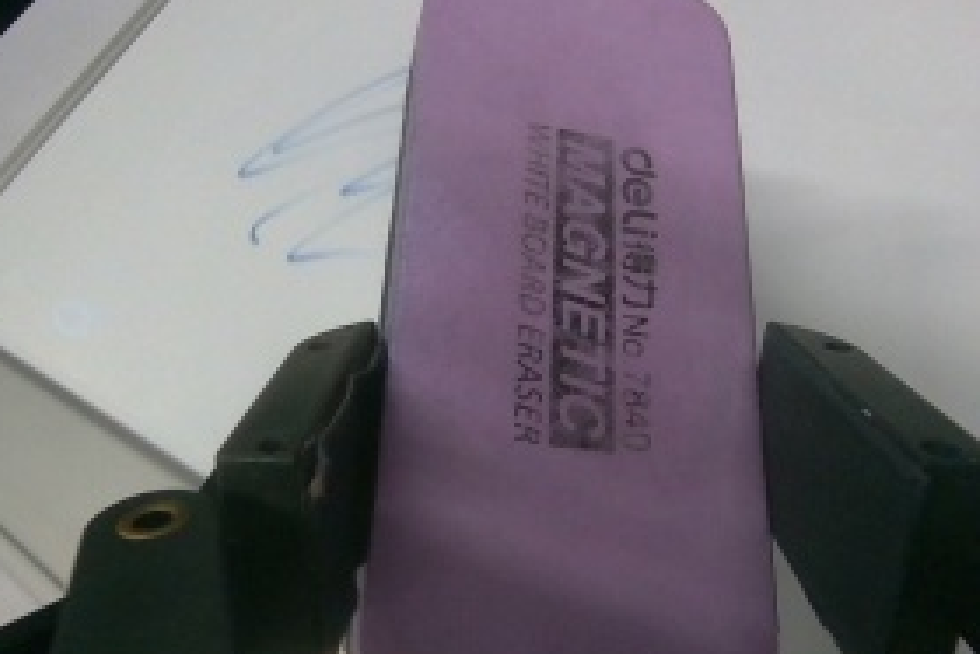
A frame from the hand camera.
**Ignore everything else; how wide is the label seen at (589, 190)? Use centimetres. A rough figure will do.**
2

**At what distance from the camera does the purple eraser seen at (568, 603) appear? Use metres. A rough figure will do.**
0.08

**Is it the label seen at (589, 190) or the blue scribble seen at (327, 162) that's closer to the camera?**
label

